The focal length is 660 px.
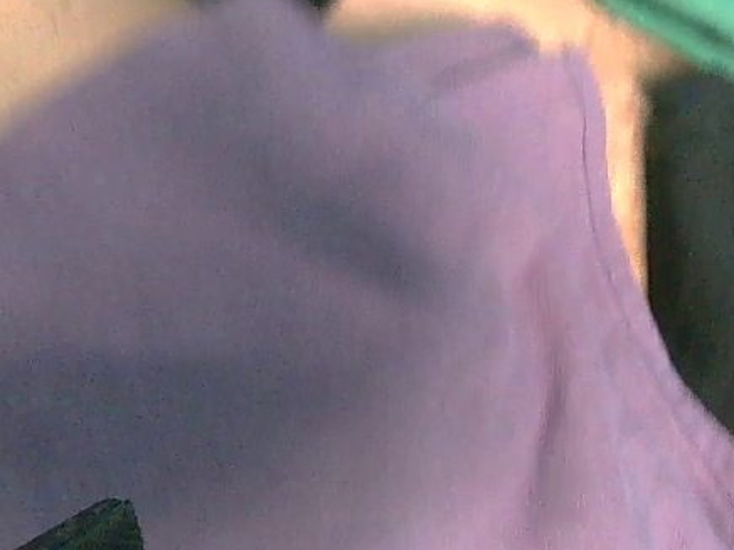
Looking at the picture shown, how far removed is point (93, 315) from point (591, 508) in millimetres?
141

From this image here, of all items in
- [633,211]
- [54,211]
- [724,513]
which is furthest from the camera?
[633,211]

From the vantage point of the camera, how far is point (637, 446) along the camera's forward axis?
0.644ft

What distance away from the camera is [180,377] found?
17.2 centimetres

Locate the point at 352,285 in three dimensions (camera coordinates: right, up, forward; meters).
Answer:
(-0.004, -0.003, 0.180)

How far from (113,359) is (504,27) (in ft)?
0.522

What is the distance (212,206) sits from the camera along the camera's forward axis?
0.620ft

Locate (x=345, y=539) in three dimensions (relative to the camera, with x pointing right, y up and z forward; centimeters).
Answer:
(-0.5, -6.3, 15.6)

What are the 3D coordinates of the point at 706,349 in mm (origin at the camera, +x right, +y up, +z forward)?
(133, -29, 244)

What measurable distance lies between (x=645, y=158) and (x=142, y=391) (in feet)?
0.743

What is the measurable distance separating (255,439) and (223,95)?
0.097m

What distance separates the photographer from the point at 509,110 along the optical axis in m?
0.204

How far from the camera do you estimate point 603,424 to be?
0.593ft

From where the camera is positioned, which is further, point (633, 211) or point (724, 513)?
point (633, 211)

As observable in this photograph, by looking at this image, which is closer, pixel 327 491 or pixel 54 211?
pixel 327 491

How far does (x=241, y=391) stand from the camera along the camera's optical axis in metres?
0.171

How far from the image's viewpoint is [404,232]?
184 millimetres

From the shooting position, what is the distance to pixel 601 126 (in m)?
0.224

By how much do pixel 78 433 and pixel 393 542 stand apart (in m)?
0.080

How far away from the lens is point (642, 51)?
296 millimetres

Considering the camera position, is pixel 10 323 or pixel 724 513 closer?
pixel 10 323

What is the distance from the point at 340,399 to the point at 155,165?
8.4 centimetres

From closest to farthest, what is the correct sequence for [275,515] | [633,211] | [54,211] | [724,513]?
[275,515], [54,211], [724,513], [633,211]
